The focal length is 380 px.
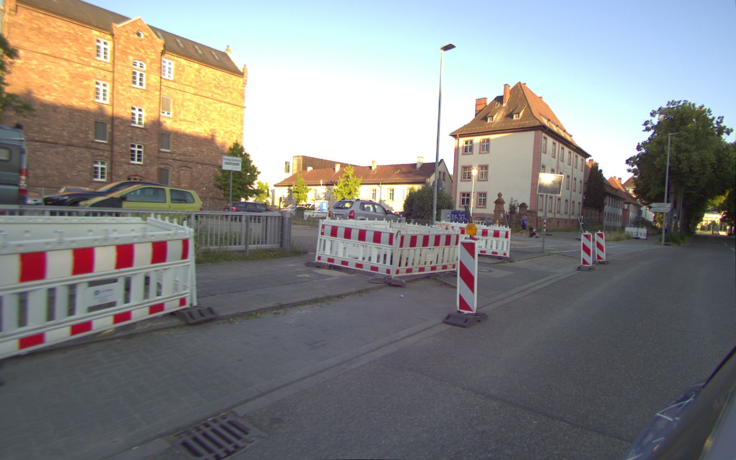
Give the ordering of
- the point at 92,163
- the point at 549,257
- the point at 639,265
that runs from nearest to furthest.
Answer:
the point at 639,265, the point at 549,257, the point at 92,163

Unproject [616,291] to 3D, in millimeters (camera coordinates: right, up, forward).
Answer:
(5654, -1409, 8469)

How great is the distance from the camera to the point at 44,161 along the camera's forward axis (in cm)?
3508

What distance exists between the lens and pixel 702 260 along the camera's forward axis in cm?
1627

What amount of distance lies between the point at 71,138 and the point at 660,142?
54708 millimetres

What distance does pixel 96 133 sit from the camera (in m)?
38.0

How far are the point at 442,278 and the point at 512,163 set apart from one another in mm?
40555

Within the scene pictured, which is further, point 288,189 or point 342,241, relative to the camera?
point 288,189

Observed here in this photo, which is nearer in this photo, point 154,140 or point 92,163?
point 92,163

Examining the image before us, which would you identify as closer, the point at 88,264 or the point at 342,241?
the point at 88,264

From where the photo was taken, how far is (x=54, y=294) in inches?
217

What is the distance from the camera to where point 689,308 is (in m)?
6.88

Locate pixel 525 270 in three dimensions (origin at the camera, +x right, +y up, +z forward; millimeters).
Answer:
(4685, -1233, 10984)

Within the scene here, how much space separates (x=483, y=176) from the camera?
50931mm

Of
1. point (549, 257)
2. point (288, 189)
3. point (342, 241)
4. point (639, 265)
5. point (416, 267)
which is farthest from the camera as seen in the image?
point (288, 189)

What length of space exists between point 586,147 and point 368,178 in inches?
1359

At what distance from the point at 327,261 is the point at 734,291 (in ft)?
30.6

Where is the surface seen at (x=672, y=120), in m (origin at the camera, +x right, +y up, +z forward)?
(29.11, 9.48, 35.78)

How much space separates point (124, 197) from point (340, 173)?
5760cm

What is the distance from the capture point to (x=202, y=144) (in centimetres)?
4549

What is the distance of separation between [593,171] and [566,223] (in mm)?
25576

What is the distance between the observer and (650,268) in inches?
516

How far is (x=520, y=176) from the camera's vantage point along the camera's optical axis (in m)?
44.5
